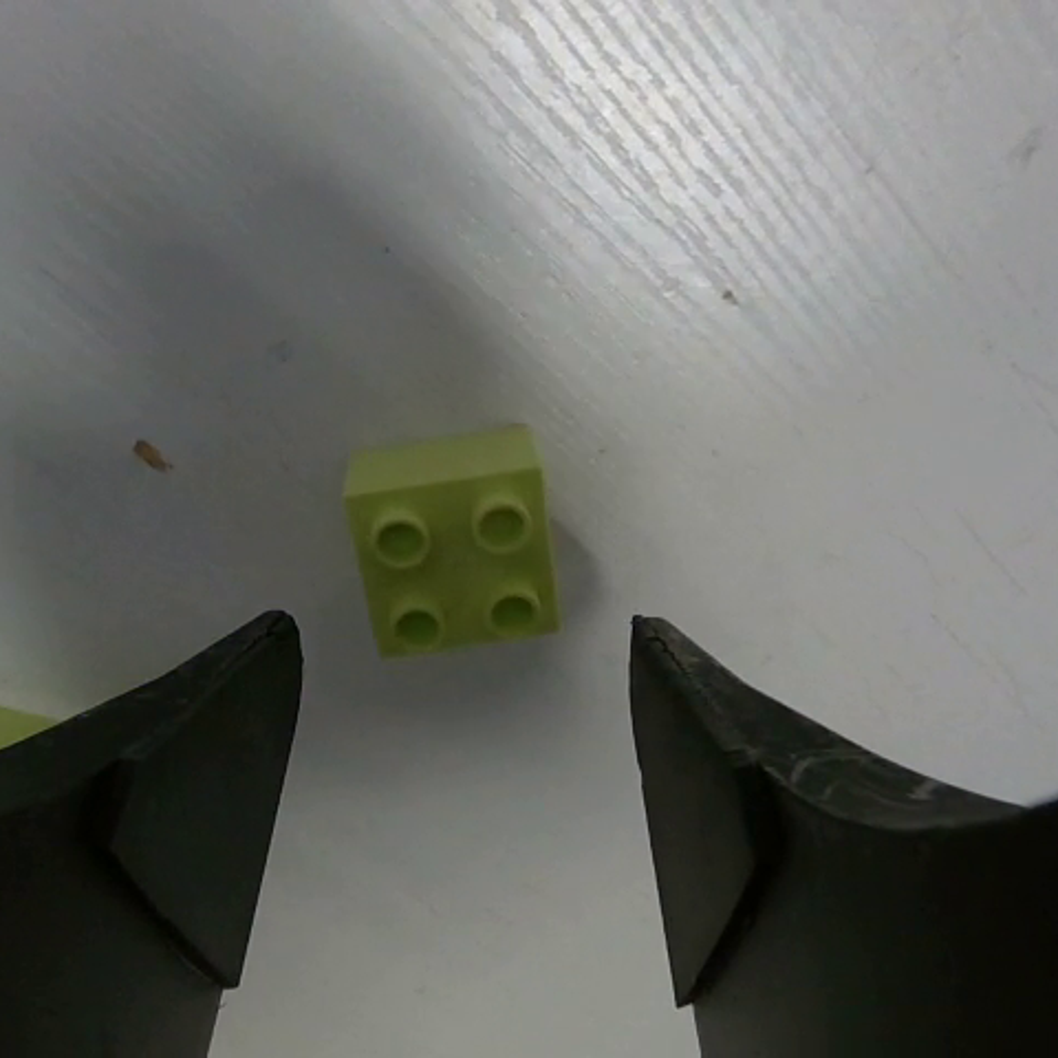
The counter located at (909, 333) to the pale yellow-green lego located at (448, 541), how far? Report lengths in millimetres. around 88 mm
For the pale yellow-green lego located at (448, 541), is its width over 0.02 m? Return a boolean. true
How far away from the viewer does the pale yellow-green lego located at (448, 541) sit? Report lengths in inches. around 5.5 in
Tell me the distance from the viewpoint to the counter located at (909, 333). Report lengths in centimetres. around 15.0 cm
